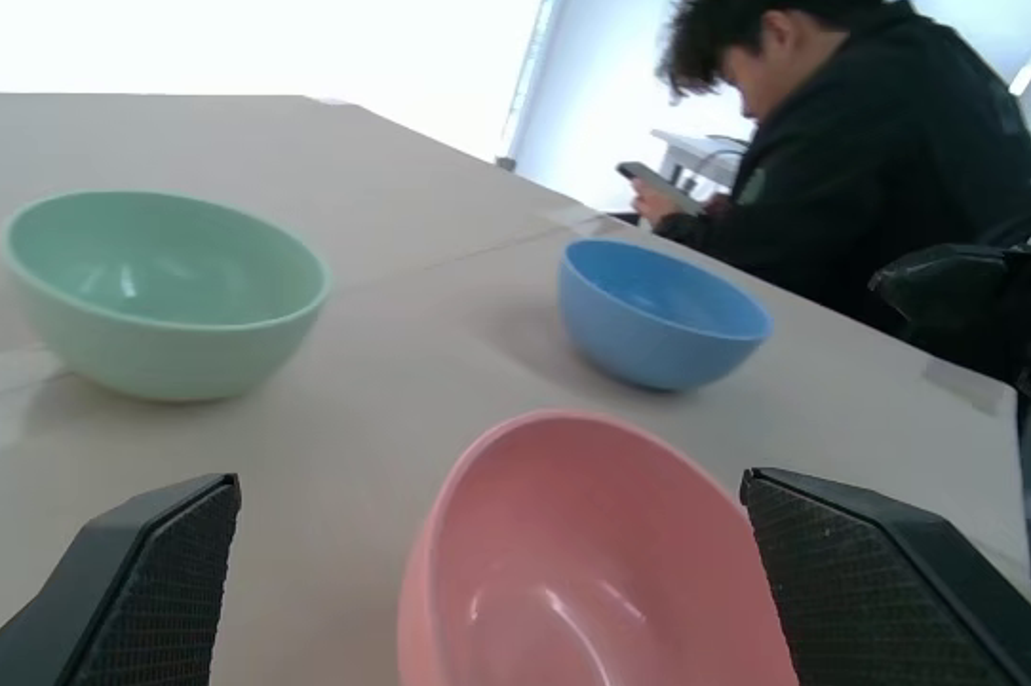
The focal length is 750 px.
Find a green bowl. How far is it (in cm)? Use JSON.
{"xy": [177, 299], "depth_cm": 35.9}
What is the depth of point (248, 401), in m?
0.32
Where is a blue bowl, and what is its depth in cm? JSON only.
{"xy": [662, 323], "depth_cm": 40.2}
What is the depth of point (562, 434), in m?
0.24
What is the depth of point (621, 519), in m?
0.26
